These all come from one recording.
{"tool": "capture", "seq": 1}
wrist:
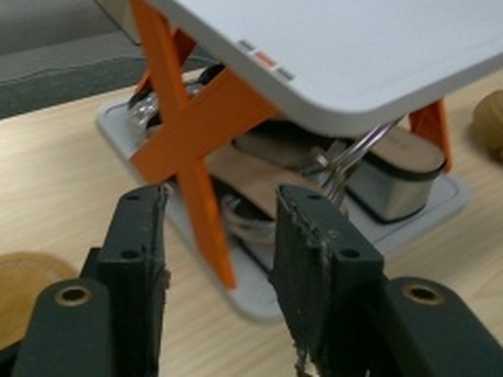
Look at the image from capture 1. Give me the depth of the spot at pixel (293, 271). 94 mm.
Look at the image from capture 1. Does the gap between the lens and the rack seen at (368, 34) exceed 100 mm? Yes.
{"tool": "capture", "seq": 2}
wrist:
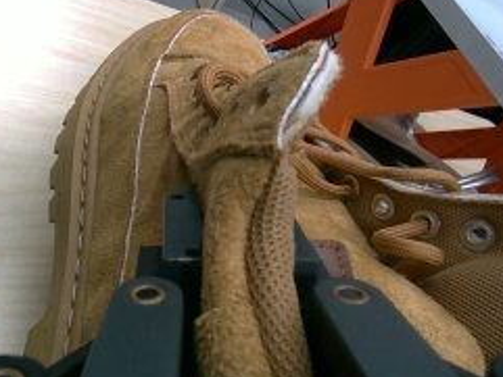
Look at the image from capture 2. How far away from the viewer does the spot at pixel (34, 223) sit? 229 mm.
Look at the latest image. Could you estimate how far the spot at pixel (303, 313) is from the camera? 77 mm.
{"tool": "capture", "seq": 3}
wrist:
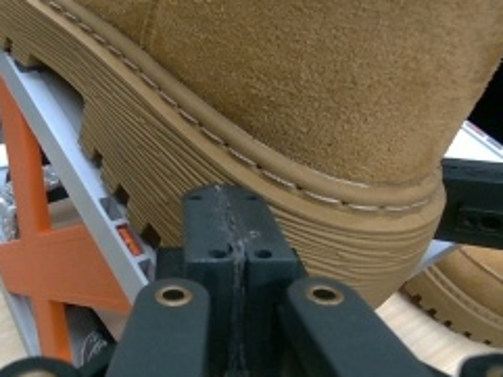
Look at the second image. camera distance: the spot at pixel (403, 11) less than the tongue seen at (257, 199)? No.
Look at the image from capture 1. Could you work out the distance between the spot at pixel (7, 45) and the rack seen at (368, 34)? 1744 mm.
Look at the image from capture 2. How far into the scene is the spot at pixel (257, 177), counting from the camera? 87 mm.
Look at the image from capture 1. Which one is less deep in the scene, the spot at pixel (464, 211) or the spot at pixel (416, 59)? The spot at pixel (416, 59).
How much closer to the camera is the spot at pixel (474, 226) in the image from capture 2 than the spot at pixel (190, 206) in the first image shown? 161 mm.
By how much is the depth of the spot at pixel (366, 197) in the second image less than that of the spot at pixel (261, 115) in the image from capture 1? 44 mm.
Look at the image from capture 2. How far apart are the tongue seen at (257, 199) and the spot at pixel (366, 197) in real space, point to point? 94 mm.
